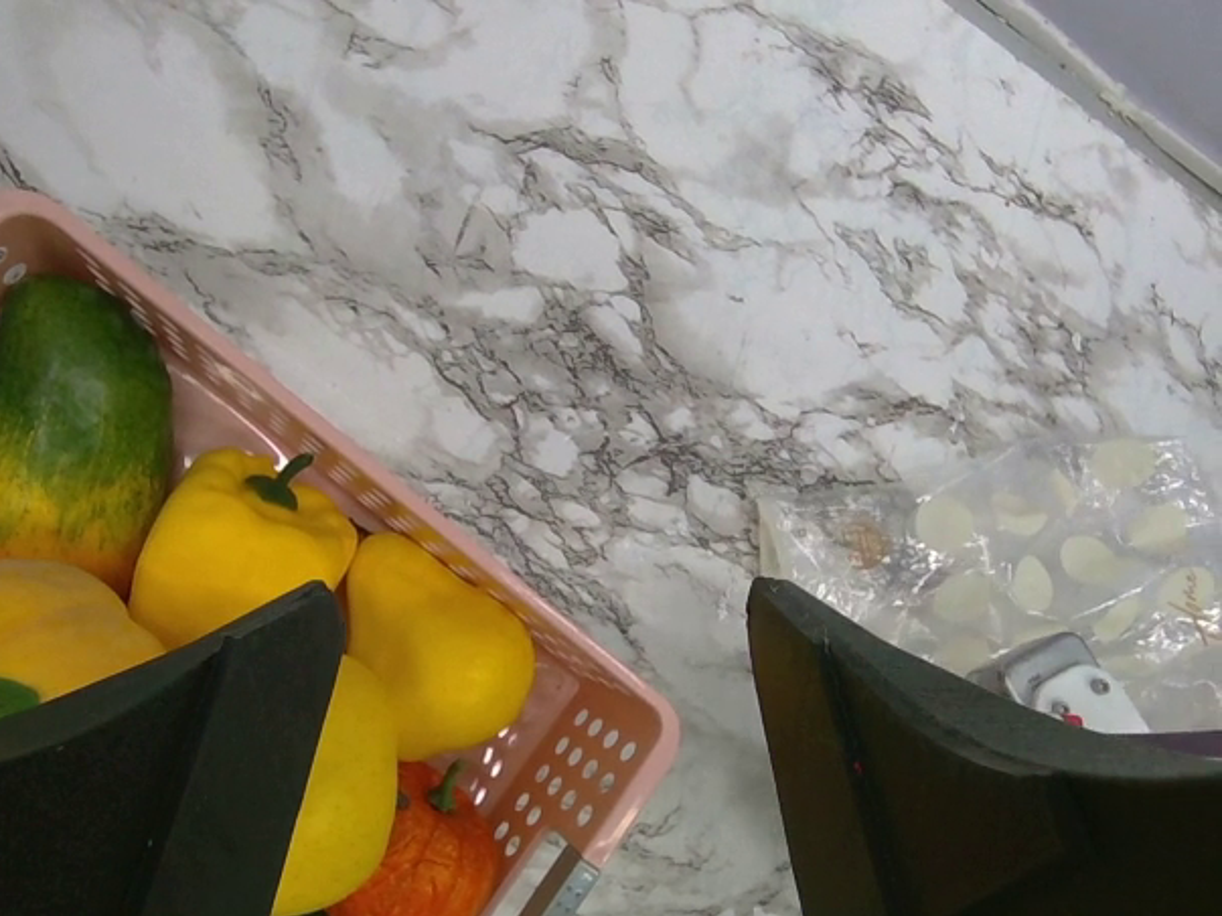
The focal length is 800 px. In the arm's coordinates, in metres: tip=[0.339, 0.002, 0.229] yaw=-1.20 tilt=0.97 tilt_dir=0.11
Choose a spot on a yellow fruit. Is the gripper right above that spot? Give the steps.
Yellow fruit: pixel (351, 799)
Spot straight below the gripper: (407, 567)
Gap right in the picture ≈ -0.027 m
Gap up in the picture ≈ -0.063 m
Picture right, in the arm's axes = (cos(yaw), sin(yaw)) = (cos(-1.20), sin(-1.20)) = (0.362, -0.932)
Picture up, in the arm's axes = (-sin(yaw), cos(yaw)) = (0.932, 0.362)
Move = gap right × picture right + gap up × picture up = -0.027 × (0.362, -0.932) + (-0.063) × (0.932, 0.362) = (-0.068, 0.002) m
New position = tip + move = (0.339, 0.002) + (-0.068, 0.002) = (0.271, 0.004) m
Distance to move = √((-0.068)² + 0.002²) = 0.068 m
Lined up (within 0.02 m)? 0.068 ≥ 0.02, so no
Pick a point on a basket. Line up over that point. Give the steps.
Basket: pixel (570, 775)
Spot straight below the gripper: (407, 567)
Gap right in the picture ≈ 0.067 m
Gap up in the picture ≈ -0.087 m
Picture right, in the arm's axes = (cos(yaw), sin(yaw)) = (cos(-1.20), sin(-1.20)) = (0.362, -0.932)
Picture up, in the arm's axes = (-sin(yaw), cos(yaw)) = (0.932, 0.362)
Move = gap right × picture right + gap up × picture up = 0.067 × (0.362, -0.932) + (-0.087) × (0.932, 0.362) = (-0.057, -0.094) m
New position = tip + move = (0.339, 0.002) + (-0.057, -0.094) = (0.282, -0.092) m
Distance to move = √((-0.057)² + (-0.094)²) = 0.110 m
Lined up to begin with (within 0.02 m)? 0.110 ≥ 0.02, so no
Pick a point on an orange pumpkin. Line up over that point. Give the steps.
Orange pumpkin: pixel (432, 886)
Spot straight below the gripper: (407, 567)
Gap right in the picture ≈ 0.005 m
Gap up in the picture ≈ -0.112 m
Picture right, in the arm's axes = (cos(yaw), sin(yaw)) = (cos(-1.20), sin(-1.20)) = (0.362, -0.932)
Picture up, in the arm's axes = (-sin(yaw), cos(yaw)) = (0.932, 0.362)
Move = gap right × picture right + gap up × picture up = 0.005 × (0.362, -0.932) + (-0.112) × (0.932, 0.362) = (-0.103, -0.045) m
New position = tip + move = (0.339, 0.002) + (-0.103, -0.045) = (0.236, -0.043) m
Distance to move = √((-0.103)² + (-0.045)²) = 0.112 m
Lined up to begin with (within 0.02 m)? 0.112 ≥ 0.02, so no
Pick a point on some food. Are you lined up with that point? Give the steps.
Food: pixel (57, 465)
Spot straight below the gripper: (407, 567)
Gap right in the picture ≈ -0.114 m
Gap up in the picture ≈ 0.035 m
Picture right, in the arm's axes = (cos(yaw), sin(yaw)) = (cos(-1.20), sin(-1.20)) = (0.362, -0.932)
Picture up, in the arm's axes = (-sin(yaw), cos(yaw)) = (0.932, 0.362)
Move = gap right × picture right + gap up × picture up = -0.114 × (0.362, -0.932) + 0.035 × (0.932, 0.362) = (-0.009, 0.119) m
New position = tip + move = (0.339, 0.002) + (-0.009, 0.119) = (0.330, 0.121) m
Distance to move = √((-0.009)² + 0.119²) = 0.119 m
Lined up (within 0.02 m)? 0.119 ≥ 0.02, so no
